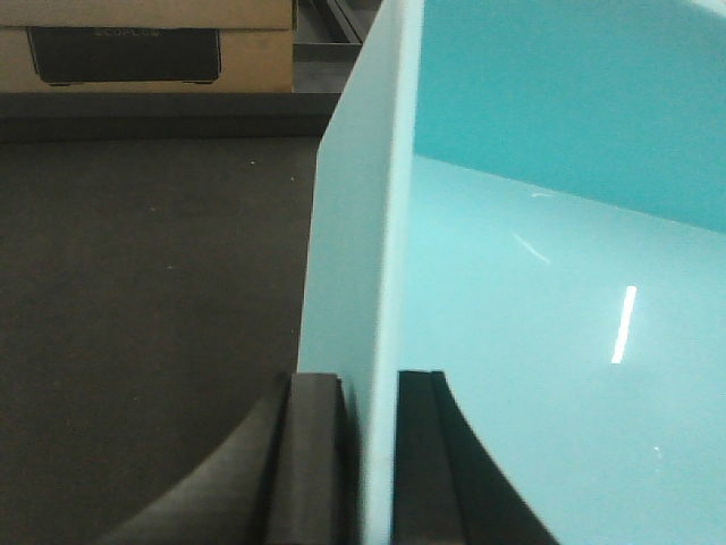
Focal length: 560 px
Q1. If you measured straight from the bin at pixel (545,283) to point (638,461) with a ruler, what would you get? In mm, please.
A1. about 77 millimetres

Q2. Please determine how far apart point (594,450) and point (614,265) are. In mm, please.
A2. about 78 millimetres

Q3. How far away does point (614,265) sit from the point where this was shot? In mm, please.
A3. about 246 millimetres

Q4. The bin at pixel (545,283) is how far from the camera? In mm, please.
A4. about 234 millimetres

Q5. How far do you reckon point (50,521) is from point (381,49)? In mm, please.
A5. about 479 millimetres

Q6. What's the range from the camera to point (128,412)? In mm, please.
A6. about 526 millimetres

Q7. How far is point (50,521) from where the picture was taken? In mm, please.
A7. about 453 millimetres

